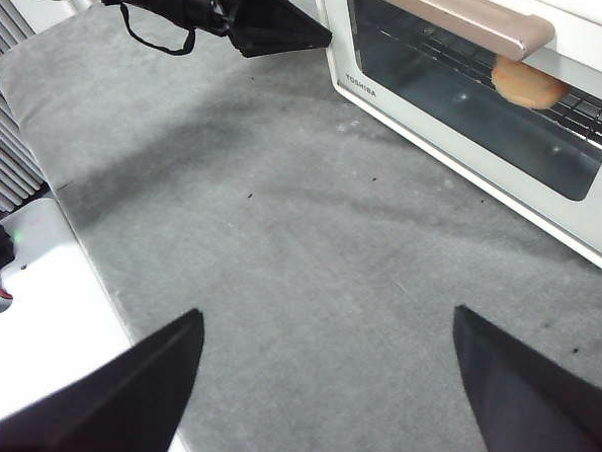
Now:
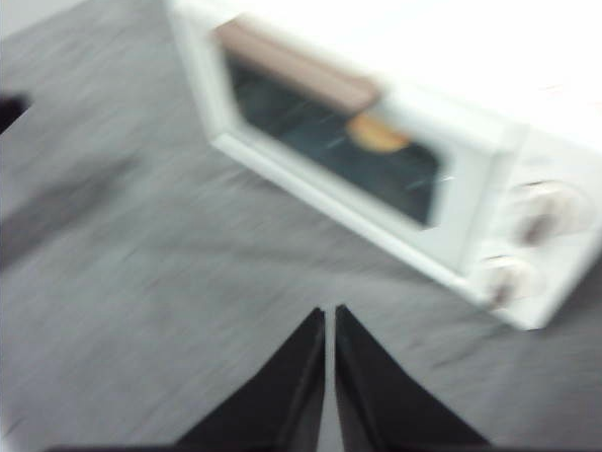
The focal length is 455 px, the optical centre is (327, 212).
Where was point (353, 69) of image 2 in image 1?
[524, 2]
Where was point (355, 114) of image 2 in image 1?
[523, 56]
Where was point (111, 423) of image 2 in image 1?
[226, 354]
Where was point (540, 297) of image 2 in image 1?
out of view
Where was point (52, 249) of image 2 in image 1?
[178, 184]
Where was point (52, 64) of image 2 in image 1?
hidden
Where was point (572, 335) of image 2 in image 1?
out of view
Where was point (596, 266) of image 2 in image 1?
out of view
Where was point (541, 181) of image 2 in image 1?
out of view
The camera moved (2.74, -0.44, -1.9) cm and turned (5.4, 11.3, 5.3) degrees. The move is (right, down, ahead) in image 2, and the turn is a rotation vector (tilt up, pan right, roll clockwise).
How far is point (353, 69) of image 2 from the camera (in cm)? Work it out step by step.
Same point in image 1: (524, 2)
Lens distortion: small
Without the rotation = (524, 2) rotated by (-5.4, -11.3, -5.3) degrees = (403, 51)
Shift in x = 403 - 353 = 50 px
Pixels from centre = 403 - 327 = 76 px
Depth = (focal length * move right - pixels from centre * move ahead) / shift = (455 * 2.74 - 76 * (-1.9)) / 50 = (1246.7 - (-144.4)) / 50 = 1391.1 / 50 = 27.8 cm
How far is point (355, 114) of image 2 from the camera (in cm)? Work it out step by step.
Same point in image 1: (523, 56)
Lens distortion: small
Without the rotation = (523, 56) rotated by (-5.4, -11.3, -5.3) degrees = (408, 98)
Shift in x = 408 - 355 = 53 px
Pixels from centre = 408 - 327 = 81 px
Depth = (focal length * move right - pixels from centre * move ahead) / shift = (455 * 2.74 - 81 * (-1.9)) / 53 = (1246.7 - (-153.9)) / 53 = 1400.6 / 53 = 26.4 cm
